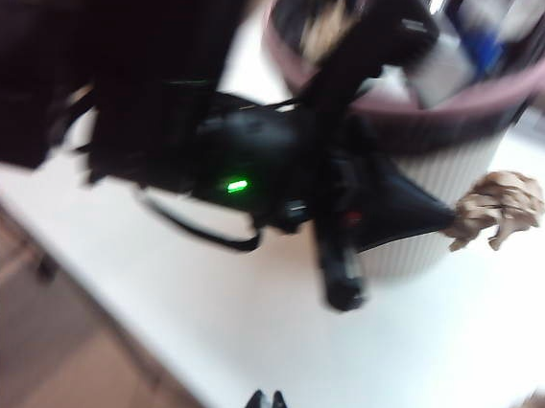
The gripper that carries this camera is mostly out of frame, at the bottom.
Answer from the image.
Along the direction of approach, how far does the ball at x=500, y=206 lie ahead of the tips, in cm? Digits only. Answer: 17.6
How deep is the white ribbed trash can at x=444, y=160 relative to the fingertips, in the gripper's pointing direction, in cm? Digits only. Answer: 26.2
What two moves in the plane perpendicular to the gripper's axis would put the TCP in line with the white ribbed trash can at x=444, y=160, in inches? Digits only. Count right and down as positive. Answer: +4.5, +2.2
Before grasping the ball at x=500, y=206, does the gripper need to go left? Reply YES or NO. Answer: NO
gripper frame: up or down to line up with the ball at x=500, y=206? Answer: down
